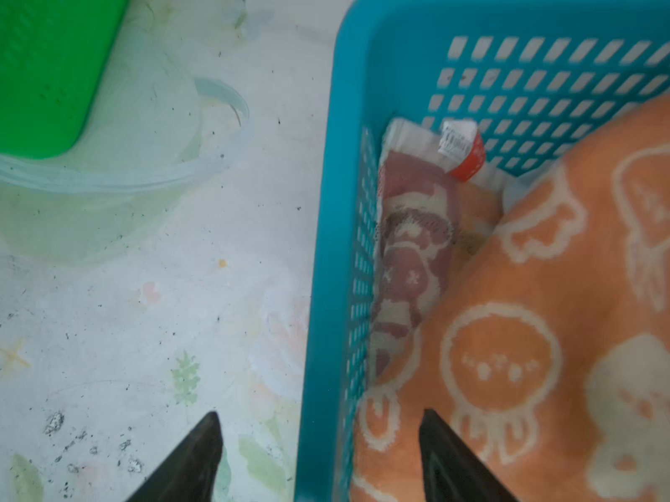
Prompt: distance from camera to the point at 408,142, in inches? A rough figure will do.
Response: 7

Prompt: distance from camera to the point at 161,342, in inches? A rough figure will do.
Response: 8

Prompt: distance from camera to the point at 211,309, in inches? A rough figure will do.
Response: 8

Prompt: distance from camera to the point at 130,299, in inches? A rough figure will do.
Response: 8

Prompt: distance from camera to the point at 161,416, in inches? A rough figure will do.
Response: 8

Prompt: distance from camera to the point at 483,269, in inches? A rough figure will do.
Response: 5

Prompt: What distance separates the point at 635,312 from the camera, in inches? A rough figure will do.
Response: 5

Prompt: need distance the point at 130,299 to the point at 635,312
Answer in inches. A rough figure will do.
Response: 11

